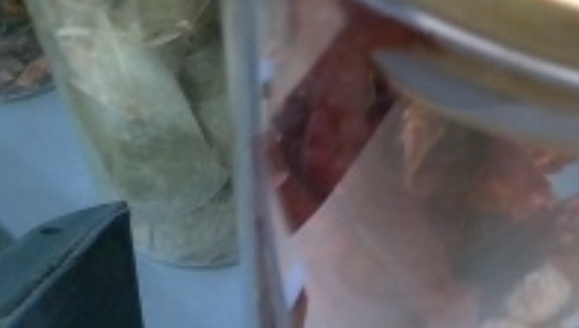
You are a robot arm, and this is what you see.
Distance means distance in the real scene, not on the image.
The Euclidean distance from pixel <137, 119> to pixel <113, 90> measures 0.9 centimetres.
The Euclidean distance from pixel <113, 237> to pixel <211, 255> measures 10.7 centimetres.
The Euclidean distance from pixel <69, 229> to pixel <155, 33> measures 5.7 centimetres.
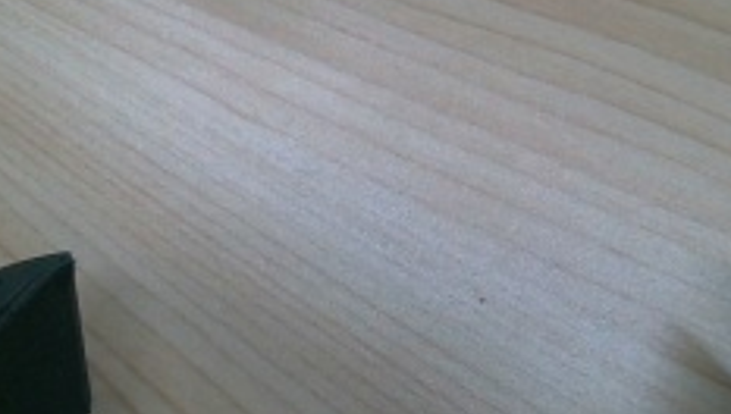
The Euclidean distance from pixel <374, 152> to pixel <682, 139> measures 5.2 centimetres.
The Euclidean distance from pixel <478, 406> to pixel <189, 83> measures 7.3 centimetres.
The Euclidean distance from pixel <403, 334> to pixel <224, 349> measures 2.6 centimetres.
